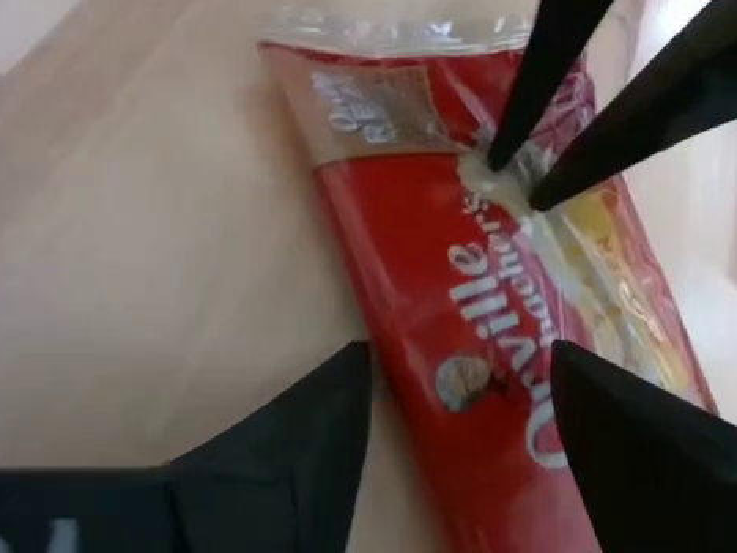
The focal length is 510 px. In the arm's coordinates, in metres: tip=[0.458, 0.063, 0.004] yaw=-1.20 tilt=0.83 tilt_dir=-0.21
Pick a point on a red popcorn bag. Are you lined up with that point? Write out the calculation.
Red popcorn bag: at (490, 278)
Spot straight below the gripper: (467, 357)
Gap right in the picture ≈ 0.005 m
Gap up in the picture ≈ 0.018 m
Picture right, in the arm's axes = (cos(yaw), sin(yaw)) = (cos(-1.20), sin(-1.20)) = (0.362, -0.932)
Picture up, in the arm's axes = (-sin(yaw), cos(yaw)) = (0.932, 0.362)
Move = gap right × picture right + gap up × picture up = 0.005 × (0.362, -0.932) + 0.018 × (0.932, 0.362) = (0.019, 0.002) m
Goal = tip + move = (0.458, 0.063) + (0.019, 0.002) = (0.477, 0.065) m
Distance to move = √(0.019² + 0.002²) = 0.019 m
Lined up (within 0.02 m)? 0.019 < 0.02, so yes
